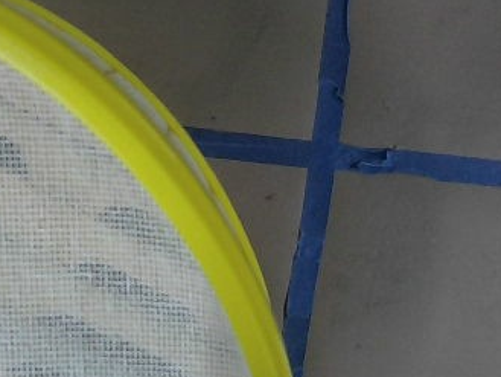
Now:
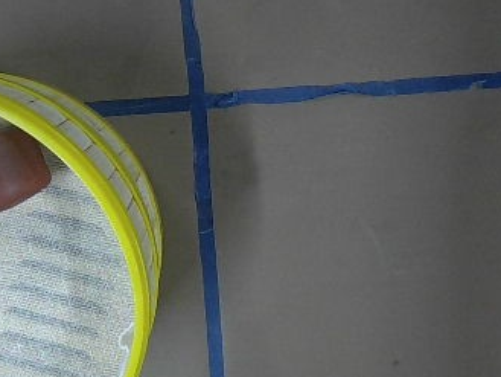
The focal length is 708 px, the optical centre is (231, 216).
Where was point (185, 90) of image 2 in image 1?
[306, 132]
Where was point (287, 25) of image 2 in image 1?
[500, 54]
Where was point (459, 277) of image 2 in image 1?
out of view
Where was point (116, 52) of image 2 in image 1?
[202, 44]
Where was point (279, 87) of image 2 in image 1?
[463, 156]
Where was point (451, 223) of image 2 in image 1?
out of view
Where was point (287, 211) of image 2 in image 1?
[428, 359]
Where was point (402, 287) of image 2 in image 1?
out of view
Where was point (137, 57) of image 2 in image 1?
[238, 59]
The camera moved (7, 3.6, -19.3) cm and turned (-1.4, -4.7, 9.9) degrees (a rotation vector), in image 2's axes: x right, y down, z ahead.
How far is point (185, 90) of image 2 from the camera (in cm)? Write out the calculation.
Match in image 1: (306, 132)
Lens distortion: small
With the camera's turn undone = (306, 132) rotated by (1.4, 4.7, -9.9) degrees = (348, 97)
Parallax in x = 348 - 185 = 163 px
Pixels from centre = 348 - 231 = 117 px
Depth = (focal length * move right - pixels from centre * move ahead) / parallax = (708 * 7 - 117 * (-19.3)) / 163 = (4956 - (-2258.1)) / 163 = 7214.1 / 163 = 44.3 cm
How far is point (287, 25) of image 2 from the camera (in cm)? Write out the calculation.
Match in image 1: (500, 54)
Lens distortion: small
With the camera's turn undone = (500, 54) rotated by (1.4, 4.7, -9.9) degrees = (535, -21)
Parallax in x = 535 - 287 = 248 px
Pixels from centre = 535 - 231 = 304 px
Depth = (focal length * move right - pixels from centre * move ahead) / parallax = (708 * 7 - 304 * (-19.3)) / 248 = (4956 - (-5867.2)) / 248 = 10823.2 / 248 = 43.6 cm
